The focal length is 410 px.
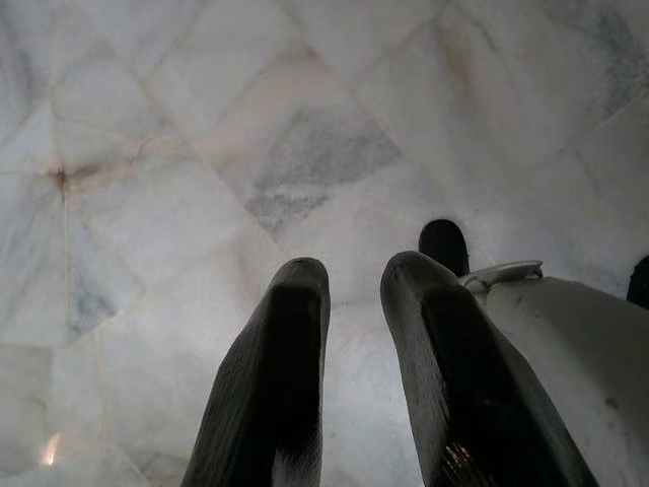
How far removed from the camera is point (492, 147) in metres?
0.635

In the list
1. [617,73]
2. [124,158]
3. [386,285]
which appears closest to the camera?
[386,285]

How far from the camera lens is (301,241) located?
2.256 feet

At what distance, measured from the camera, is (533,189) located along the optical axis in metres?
0.628

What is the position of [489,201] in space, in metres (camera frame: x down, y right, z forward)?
(-0.063, 0.250, 0.638)

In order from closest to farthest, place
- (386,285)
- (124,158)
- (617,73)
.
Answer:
(386,285)
(617,73)
(124,158)

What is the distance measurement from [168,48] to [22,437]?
0.791 meters

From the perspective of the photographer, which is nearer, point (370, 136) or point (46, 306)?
point (370, 136)

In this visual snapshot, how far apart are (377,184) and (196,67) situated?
370mm

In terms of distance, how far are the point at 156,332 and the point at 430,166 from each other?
0.554 m

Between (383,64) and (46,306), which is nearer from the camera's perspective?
(383,64)

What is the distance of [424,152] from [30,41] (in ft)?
2.462

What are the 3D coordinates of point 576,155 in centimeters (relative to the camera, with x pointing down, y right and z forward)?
(-13.0, 37.5, 61.8)

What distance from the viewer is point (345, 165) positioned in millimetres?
670

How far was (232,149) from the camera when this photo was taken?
69.8 cm

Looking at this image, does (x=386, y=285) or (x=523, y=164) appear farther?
(x=523, y=164)

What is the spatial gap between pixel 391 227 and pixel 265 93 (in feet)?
1.002

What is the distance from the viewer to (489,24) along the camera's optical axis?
630 mm

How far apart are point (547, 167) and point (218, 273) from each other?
1.823 feet

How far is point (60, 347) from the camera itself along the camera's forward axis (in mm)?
773

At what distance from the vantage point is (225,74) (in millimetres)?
694

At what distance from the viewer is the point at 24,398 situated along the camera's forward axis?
2.606 ft

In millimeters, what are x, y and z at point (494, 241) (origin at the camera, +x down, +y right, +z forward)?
(0, 259, 639)
